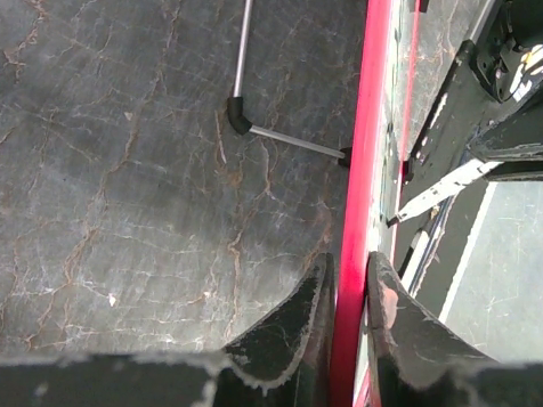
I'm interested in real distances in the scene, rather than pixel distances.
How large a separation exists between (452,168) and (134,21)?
322 millimetres

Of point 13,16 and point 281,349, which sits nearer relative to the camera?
point 281,349

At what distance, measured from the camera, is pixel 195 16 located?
326mm

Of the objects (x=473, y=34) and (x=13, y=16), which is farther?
(x=473, y=34)

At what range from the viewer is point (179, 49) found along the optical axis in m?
0.320

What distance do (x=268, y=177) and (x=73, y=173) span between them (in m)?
0.125

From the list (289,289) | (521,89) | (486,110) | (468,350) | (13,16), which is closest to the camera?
(468,350)

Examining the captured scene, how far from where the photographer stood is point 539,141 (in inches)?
8.36

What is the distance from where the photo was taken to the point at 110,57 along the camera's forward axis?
0.297 metres

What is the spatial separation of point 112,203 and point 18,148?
2.09 inches

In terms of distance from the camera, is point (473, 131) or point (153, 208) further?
point (473, 131)

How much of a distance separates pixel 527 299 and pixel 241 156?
42.9 cm

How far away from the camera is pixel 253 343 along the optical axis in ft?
0.278

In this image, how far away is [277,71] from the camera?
36.0 cm

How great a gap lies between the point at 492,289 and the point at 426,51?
27.0cm

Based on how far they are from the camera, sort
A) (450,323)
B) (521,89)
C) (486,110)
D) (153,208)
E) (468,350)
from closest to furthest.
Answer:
(468,350), (153,208), (450,323), (486,110), (521,89)

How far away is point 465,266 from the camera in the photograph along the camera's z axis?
0.492 m

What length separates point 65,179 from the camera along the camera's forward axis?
28.5 cm

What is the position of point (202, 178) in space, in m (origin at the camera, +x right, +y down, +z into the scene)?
(-0.043, -0.016, 0.329)

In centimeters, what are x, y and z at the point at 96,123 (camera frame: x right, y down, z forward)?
(-9.6, -4.4, 29.4)

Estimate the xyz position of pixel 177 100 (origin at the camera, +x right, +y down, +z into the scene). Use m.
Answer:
(-0.057, -0.064, 0.319)

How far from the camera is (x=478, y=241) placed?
50.5 cm

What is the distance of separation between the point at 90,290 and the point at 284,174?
0.482ft
